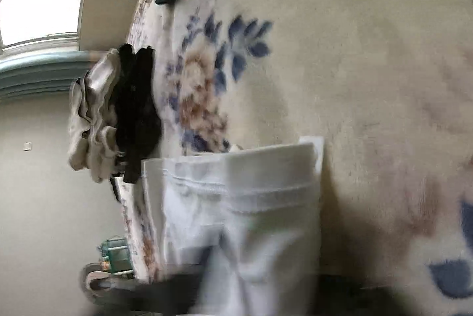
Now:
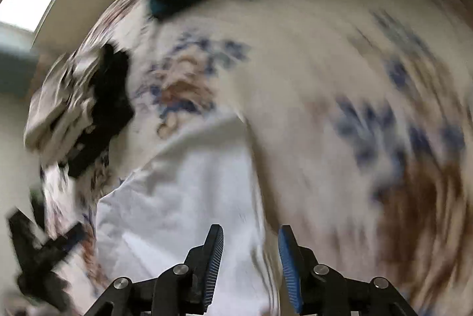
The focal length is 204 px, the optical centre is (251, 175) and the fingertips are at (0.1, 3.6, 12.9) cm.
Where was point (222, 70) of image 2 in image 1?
[229, 77]
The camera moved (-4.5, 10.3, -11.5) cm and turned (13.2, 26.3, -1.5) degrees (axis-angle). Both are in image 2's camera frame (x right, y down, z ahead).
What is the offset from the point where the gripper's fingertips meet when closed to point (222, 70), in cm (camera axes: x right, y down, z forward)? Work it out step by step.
Same point in image 1: (229, 77)
Lens distortion: large, but it mostly cancels out here
With the camera's turn undone = (229, 77) rotated by (-13.2, -26.3, 1.5) degrees = (130, 118)
Shift in x = 130 - 222 = -92 px
Pixels from centre = 130 - 251 = -121 px
Depth = (focal length × move right - pixels from centre × move ahead) / shift = (204 × (-4.5) - (-121) × (-11.5)) / (-92) = (-918 - 1391.5) / (-92) = -2309.5 / (-92) = 25.1 cm
Right of the camera ≈ -4.0 cm
Down from the camera ≈ -14.3 cm
From the fingertips = (right, down, depth) - fingertips = (-4.0, -14.3, 25.1) - (0.1, 3.6, 12.9) = (-4.1, -17.9, 12.2) cm
Between the fingers? no
